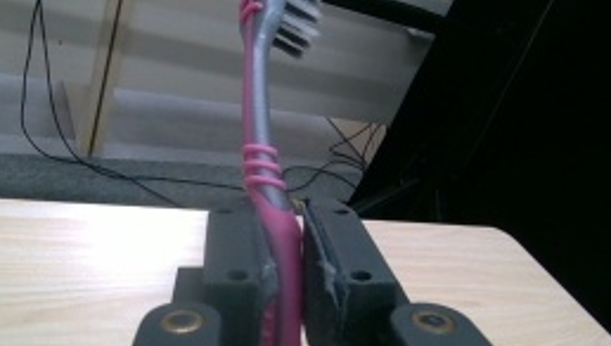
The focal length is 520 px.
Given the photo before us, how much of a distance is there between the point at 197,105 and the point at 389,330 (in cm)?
165.4

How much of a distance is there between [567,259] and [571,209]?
0.379 feet

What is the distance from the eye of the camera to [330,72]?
168.3cm

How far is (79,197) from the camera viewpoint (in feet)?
4.316

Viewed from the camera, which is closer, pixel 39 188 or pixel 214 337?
pixel 214 337

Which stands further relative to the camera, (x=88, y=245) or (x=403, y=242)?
(x=403, y=242)

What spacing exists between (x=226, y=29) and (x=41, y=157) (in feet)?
2.076

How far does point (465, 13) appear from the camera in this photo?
4.268 ft

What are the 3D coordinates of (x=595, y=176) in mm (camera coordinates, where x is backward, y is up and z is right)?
(-1243, -12, 635)

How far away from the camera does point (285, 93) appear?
5.467 ft

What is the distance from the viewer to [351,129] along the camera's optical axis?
223.7 cm

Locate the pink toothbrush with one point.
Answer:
(271, 162)

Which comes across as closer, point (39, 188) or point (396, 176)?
point (39, 188)

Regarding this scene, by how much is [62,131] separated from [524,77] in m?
1.241

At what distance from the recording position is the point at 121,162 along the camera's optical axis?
5.019 feet

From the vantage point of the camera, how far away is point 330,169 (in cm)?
203.6

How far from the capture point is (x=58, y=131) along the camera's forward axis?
139.0cm

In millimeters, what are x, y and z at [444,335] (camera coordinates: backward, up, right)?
(-70, -22, 18)
